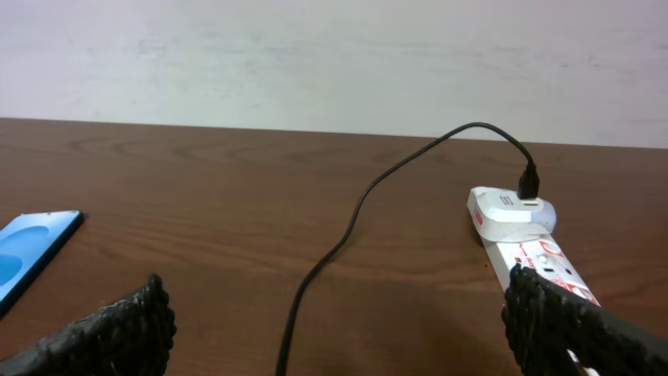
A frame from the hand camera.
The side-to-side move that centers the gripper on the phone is 32.2 centimetres left.
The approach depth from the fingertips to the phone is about 23.5 centimetres.
